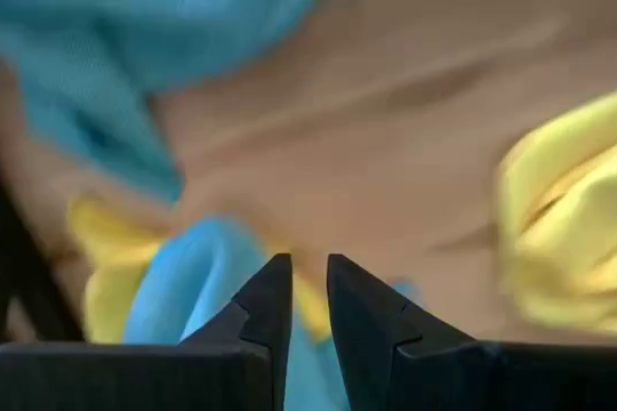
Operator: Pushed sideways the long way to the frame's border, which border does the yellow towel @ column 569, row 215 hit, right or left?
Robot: Left
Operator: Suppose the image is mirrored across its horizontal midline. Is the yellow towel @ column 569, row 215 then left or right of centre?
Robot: Right
